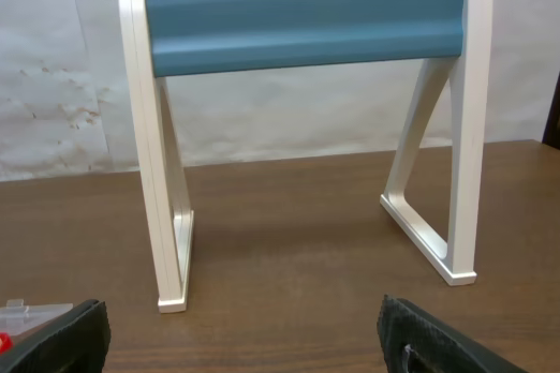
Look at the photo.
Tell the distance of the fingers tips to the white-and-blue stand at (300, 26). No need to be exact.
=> 261 millimeters
